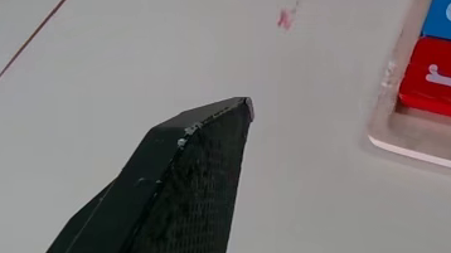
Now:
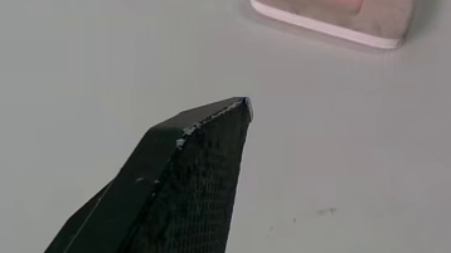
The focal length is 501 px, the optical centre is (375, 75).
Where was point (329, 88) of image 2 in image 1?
[444, 221]
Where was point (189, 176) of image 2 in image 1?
on the gripper
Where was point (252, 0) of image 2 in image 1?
[370, 136]
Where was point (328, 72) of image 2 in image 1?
[442, 204]
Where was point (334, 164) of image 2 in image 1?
out of view
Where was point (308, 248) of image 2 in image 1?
out of view
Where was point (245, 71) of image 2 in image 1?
[366, 205]
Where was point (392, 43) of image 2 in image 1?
out of view
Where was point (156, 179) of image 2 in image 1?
on the gripper
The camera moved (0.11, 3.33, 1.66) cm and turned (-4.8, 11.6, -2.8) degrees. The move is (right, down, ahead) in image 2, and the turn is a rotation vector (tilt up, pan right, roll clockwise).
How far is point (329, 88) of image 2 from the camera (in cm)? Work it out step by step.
Same point in image 1: (444, 221)
Lens distortion: small
Without the rotation = (444, 221) rotated by (4.8, -11.6, 2.8) degrees = (336, 176)
Parallax in y = 176 - 88 = 88 px
Pixels from centre = 176 - 75 = 101 px
Depth = (focal length · move down - pixels from centre · move ahead) / parallax = (501 · 3.33 - 101 · 1.66) / 88 = (1668.33 - 167.66) / 88 = 1500.67 / 88 = 17.1 cm
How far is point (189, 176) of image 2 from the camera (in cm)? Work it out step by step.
Same point in image 1: it moves with the camera, so can't triangulate
Depth ≈ 7.2 cm
